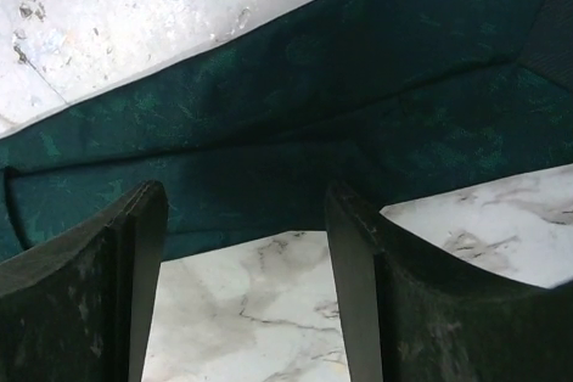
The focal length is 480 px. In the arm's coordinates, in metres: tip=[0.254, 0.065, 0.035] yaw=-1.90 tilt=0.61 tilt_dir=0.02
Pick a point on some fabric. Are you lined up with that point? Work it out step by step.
Fabric: at (478, 61)
Spot straight below the gripper: (255, 175)
Offset right in the image ≈ 0.069 m
Offset up in the image ≈ 0.040 m
Image right, in the arm's axes = (cos(yaw), sin(yaw)) = (cos(-1.90), sin(-1.90)) = (-0.323, -0.946)
Image up, in the arm's axes = (-sin(yaw), cos(yaw)) = (0.946, -0.323)
Move = offset right · image right + offset up · image up = 0.069 · (-0.323, -0.946) + 0.040 · (0.946, -0.323) = (0.016, -0.078) m
Goal = tip + move = (0.254, 0.065) + (0.016, -0.078) = (0.270, -0.013) m
Distance to move = √(0.016² + (-0.078)²) = 0.080 m
Lined up (within 0.02 m)? 0.080 ≥ 0.02, so no
